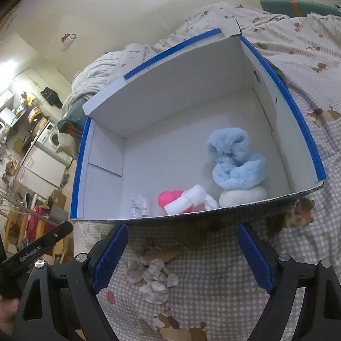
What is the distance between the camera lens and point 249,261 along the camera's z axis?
78 mm

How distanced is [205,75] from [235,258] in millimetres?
282

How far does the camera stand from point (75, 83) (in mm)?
907

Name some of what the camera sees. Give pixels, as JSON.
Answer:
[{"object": "crumpled lace scrunchie", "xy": [156, 278]}]

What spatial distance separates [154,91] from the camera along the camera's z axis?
0.893ft

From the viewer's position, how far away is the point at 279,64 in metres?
0.285

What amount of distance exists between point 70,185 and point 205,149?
7.833 feet

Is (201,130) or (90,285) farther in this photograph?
(201,130)

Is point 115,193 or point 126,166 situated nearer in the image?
point 115,193

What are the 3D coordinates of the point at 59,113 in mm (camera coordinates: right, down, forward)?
(-2255, -1172, 2540)

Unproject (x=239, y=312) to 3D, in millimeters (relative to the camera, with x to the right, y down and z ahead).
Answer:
(71, 152, 111)

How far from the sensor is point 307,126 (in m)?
0.091

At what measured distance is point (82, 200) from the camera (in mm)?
259

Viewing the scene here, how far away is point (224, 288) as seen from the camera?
14.2 centimetres

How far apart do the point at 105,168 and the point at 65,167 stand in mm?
2783

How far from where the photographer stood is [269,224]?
0.548ft

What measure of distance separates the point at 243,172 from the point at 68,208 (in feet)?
7.015

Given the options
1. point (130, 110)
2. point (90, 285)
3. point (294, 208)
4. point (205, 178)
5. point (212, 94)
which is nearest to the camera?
point (90, 285)
